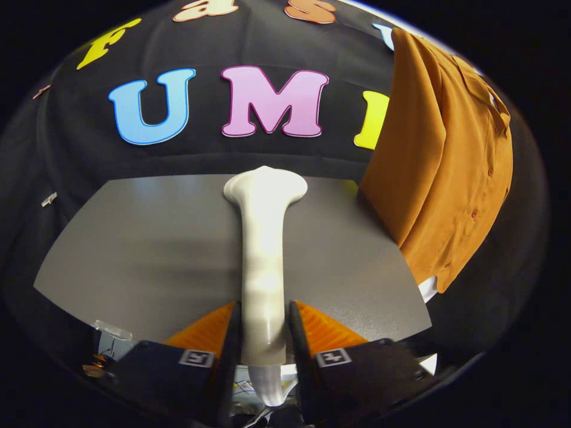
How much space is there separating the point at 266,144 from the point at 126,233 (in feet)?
1.876

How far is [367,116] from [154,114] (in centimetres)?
78.3

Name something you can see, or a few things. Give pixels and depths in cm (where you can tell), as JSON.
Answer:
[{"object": "shirt", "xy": [442, 172]}, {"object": "steamer", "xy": [264, 261], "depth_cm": 15.7}, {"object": "grey worktop", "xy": [150, 249], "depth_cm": 18.1}]

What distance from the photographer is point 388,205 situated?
251 mm

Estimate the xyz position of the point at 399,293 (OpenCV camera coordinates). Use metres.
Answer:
(0.130, 0.099, 0.172)

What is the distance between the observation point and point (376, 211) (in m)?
0.281

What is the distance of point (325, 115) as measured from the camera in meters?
0.617

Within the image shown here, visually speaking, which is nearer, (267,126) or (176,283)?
(176,283)

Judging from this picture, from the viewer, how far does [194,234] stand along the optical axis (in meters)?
0.212

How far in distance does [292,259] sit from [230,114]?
0.570 metres

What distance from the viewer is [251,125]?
0.584m

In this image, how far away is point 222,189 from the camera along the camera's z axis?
0.941ft

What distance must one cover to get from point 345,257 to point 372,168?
177 mm

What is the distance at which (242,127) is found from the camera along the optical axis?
0.580m

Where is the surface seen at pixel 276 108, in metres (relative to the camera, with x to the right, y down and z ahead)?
(-0.020, -0.404, 0.561)

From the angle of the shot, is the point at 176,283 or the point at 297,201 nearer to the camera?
the point at 176,283

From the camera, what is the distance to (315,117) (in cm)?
61.7

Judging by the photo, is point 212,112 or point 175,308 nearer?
point 175,308
